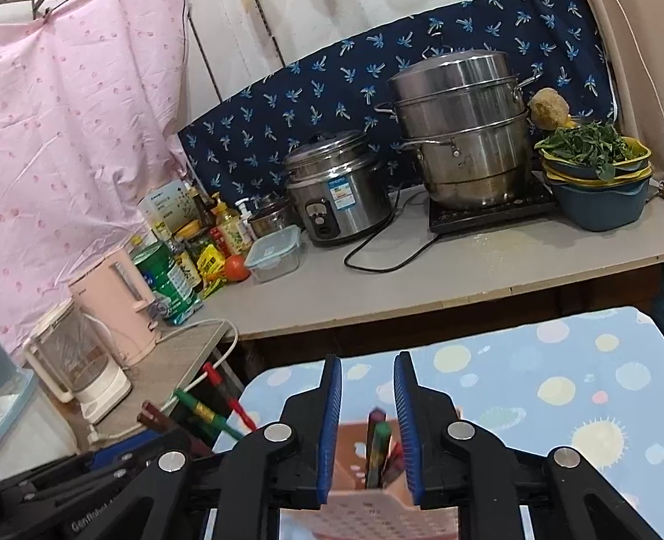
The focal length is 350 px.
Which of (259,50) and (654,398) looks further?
(259,50)

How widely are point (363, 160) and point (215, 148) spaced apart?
63.6 cm

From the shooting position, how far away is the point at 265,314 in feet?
2.401

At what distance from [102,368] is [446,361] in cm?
68.1

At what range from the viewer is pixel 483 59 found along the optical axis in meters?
0.525

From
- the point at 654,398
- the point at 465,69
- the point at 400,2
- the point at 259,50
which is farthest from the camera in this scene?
the point at 259,50

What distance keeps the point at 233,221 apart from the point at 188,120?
20.96 inches

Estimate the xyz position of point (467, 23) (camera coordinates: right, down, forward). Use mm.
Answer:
(360, -703, 747)

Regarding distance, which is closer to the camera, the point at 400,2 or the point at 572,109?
the point at 572,109

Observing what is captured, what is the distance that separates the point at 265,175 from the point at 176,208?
0.344m

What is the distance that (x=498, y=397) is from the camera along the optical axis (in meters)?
0.368

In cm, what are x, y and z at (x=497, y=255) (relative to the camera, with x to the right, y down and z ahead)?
(30.2, -2.8, 58.9)

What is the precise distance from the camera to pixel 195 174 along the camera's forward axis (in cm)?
124.6

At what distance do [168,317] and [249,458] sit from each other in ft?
2.957

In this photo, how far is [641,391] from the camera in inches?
10.28

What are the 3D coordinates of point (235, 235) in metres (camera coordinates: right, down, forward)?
(-0.310, -0.111, 1.079)

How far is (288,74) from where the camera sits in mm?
960

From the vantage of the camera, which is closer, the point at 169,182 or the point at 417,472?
the point at 417,472

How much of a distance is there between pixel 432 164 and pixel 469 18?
1.728 ft

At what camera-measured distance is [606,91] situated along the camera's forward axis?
61.9 centimetres

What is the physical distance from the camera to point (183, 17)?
99.4cm

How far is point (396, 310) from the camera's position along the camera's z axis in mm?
573

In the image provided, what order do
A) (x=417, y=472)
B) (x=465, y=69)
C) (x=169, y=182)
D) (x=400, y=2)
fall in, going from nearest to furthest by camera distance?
(x=417, y=472), (x=465, y=69), (x=400, y=2), (x=169, y=182)
